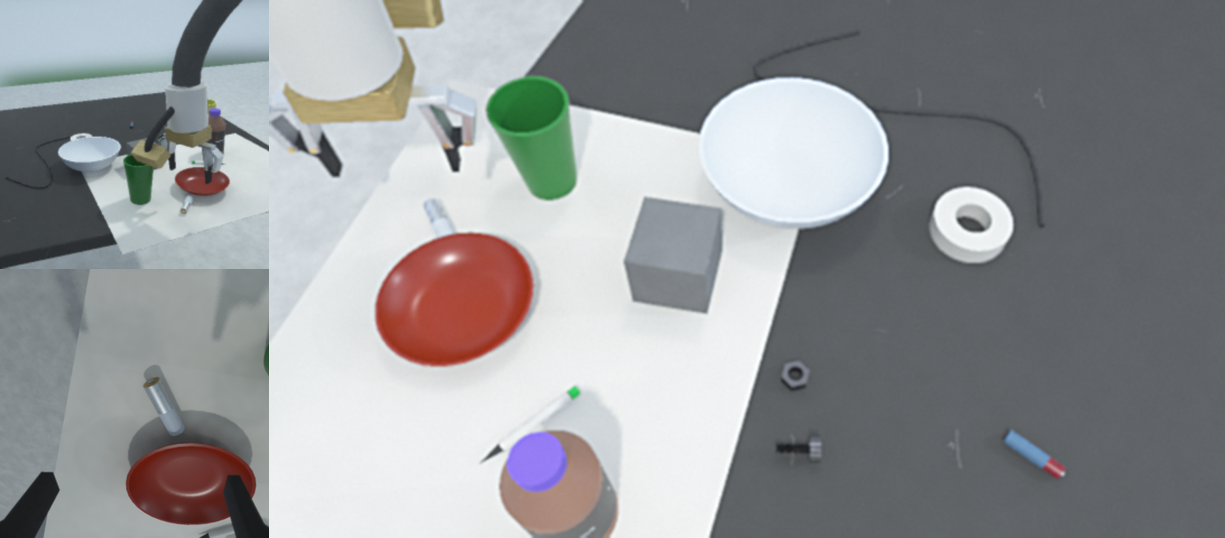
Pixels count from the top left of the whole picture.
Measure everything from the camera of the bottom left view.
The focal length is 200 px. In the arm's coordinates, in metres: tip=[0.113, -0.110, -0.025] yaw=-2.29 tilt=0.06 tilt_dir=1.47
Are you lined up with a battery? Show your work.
Battery: at (163, 406)
Spot straight below the gripper: (154, 406)
Error right in the image ≈ 0.009 m
Error up in the image ≈ 0.004 m
Image right, in the arm's axes = (cos(yaw), sin(yaw)) = (cos(-2.29), sin(-2.29)) = (-0.659, -0.752)
Image up, in the arm's axes = (-sin(yaw), cos(yaw)) = (0.752, -0.659)
Move = error right × image right + error up × image up = 0.009 × (-0.659, -0.752) + 0.004 × (0.752, -0.659) = (-0.003, -0.009) m
Target = tip + move = (0.113, -0.110) + (-0.003, -0.009) = (0.110, -0.119) m
Length of the move = √((-0.003)² + (-0.009)²) = 0.009 m
Lined up (within 0.02 m)? 0.009 < 0.02, so yes
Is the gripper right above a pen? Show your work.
Pen: at (219, 532)
Spot straight below the gripper: (154, 406)
Error right in the image ≈ 0.084 m
Error up in the image ≈ -0.193 m
Image right, in the arm's axes = (cos(yaw), sin(yaw)) = (cos(-2.29), sin(-2.29)) = (-0.659, -0.752)
Image up, in the arm's axes = (-sin(yaw), cos(yaw)) = (0.752, -0.659)
Move = error right × image right + error up × image up = 0.084 × (-0.659, -0.752) + (-0.193) × (0.752, -0.659) = (-0.200, 0.064) m
Target = tip + move = (0.113, -0.110) + (-0.200, 0.064) = (-0.087, -0.046) m
Length of the move = √((-0.200)² + 0.064²) = 0.210 m
Lined up (within 0.02 m)? 0.210 ≥ 0.02, so no
